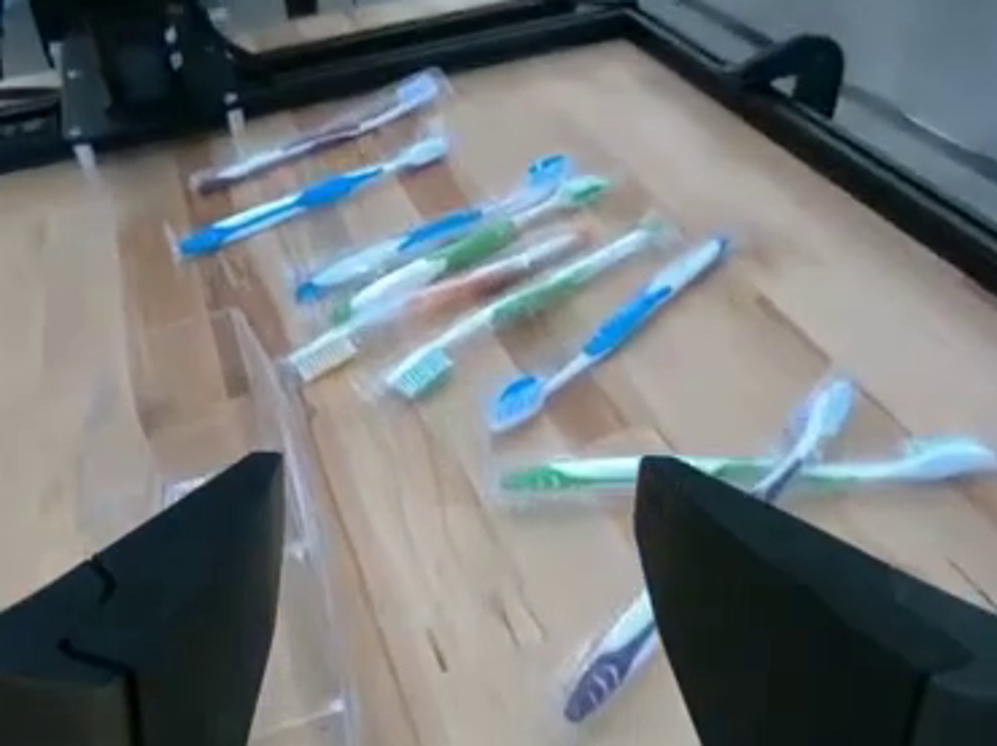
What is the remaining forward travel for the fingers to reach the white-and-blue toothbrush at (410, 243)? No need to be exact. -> 0.37m
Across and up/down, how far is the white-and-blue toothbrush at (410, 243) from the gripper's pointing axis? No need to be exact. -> right: 0.01m, then down: 0.06m
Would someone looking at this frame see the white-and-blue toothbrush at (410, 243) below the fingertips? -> no
